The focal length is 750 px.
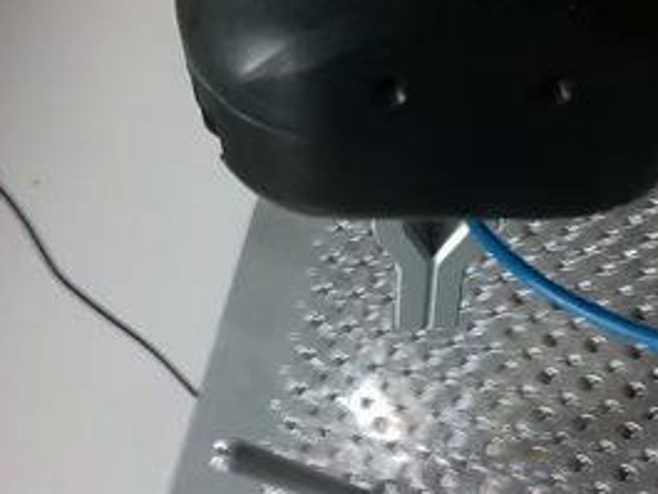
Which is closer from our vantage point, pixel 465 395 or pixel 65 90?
pixel 465 395

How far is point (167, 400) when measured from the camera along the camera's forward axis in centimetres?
122.8

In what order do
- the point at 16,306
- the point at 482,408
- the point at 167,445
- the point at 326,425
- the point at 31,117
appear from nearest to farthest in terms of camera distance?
1. the point at 482,408
2. the point at 326,425
3. the point at 167,445
4. the point at 16,306
5. the point at 31,117

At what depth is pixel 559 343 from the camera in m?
0.375

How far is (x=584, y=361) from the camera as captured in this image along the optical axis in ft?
1.204

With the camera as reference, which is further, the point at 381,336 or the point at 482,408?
the point at 381,336

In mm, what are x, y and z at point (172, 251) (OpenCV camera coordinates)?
(-280, 10, 1373)

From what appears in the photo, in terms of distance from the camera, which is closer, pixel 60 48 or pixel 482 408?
pixel 482 408

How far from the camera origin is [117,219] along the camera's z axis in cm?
144.5

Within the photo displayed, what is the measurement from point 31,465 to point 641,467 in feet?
3.780

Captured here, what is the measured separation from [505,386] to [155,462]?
3.065 feet

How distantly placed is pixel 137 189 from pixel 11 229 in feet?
0.843

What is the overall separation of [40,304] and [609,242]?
1.203m

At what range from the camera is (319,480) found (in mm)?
310

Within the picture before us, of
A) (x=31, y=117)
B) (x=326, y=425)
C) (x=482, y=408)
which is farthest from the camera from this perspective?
(x=31, y=117)

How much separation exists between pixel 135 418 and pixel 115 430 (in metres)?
0.039

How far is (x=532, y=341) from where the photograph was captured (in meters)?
0.380

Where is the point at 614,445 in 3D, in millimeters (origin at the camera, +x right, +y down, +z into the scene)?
(135, 94, 347)

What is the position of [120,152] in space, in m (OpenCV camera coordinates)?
(-0.407, -0.183, 1.516)

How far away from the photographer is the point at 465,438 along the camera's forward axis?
1.218 ft

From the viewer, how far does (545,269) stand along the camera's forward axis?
1.294 feet

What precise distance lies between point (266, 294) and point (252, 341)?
29mm

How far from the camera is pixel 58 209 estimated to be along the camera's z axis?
1.496 metres
